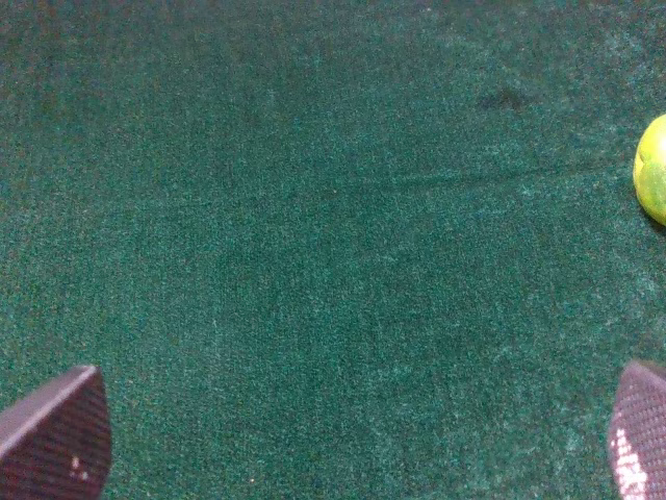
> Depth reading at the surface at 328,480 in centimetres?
Roughly 34.6 cm.
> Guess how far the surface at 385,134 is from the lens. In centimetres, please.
Roughly 48.0 cm.
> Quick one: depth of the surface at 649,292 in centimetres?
Roughly 40.7 cm.
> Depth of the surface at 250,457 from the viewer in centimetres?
Roughly 35.2 cm.
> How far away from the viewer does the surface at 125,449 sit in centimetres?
Roughly 35.5 cm.
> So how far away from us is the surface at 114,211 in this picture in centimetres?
Roughly 44.3 cm.
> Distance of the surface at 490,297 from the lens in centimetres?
Roughly 40.5 cm.
